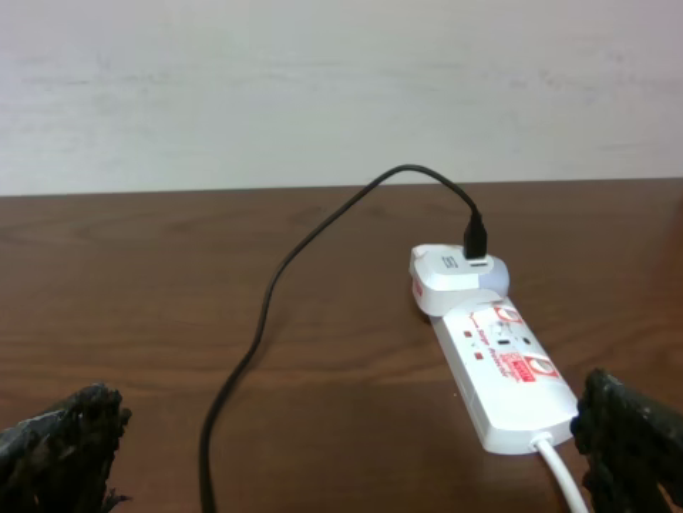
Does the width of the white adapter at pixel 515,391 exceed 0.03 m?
yes
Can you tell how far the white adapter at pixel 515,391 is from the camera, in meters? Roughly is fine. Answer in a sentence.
The image puts the white adapter at pixel 515,391 at a depth of 0.28 m.
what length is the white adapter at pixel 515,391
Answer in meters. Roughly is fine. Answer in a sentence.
The longest visible dimension of the white adapter at pixel 515,391 is 0.15 m.
